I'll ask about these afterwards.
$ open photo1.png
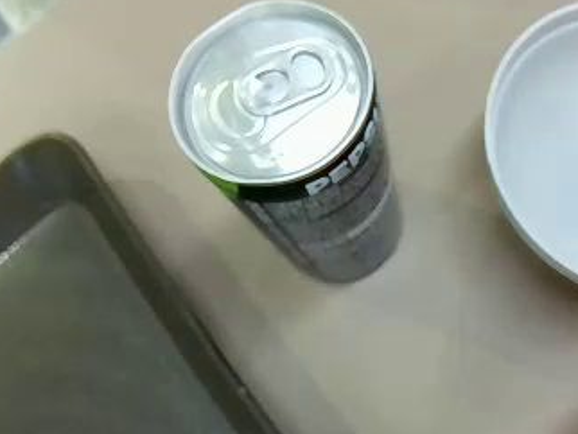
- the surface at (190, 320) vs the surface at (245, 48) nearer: the surface at (245, 48)
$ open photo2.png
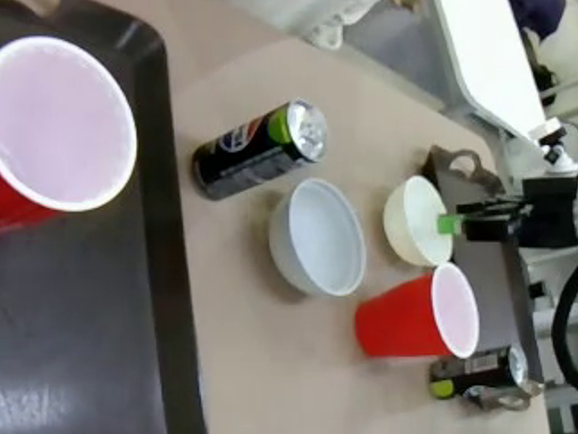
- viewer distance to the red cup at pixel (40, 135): 0.376m
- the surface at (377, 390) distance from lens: 0.678m
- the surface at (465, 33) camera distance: 1.357m
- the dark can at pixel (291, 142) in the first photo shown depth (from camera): 0.146m
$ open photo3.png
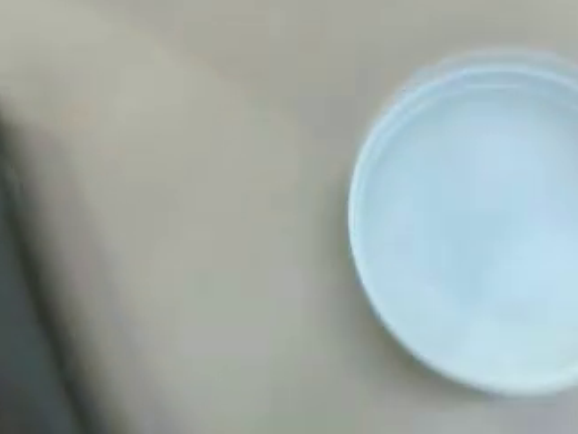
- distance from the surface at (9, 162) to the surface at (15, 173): 0.005m
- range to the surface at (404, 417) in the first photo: 0.228m
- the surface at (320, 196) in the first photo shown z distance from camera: 0.157m
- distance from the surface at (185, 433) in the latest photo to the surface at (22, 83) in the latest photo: 0.175m
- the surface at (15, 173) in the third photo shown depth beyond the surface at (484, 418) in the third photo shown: 0.039m
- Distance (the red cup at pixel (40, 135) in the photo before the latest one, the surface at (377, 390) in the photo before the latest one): 0.456m
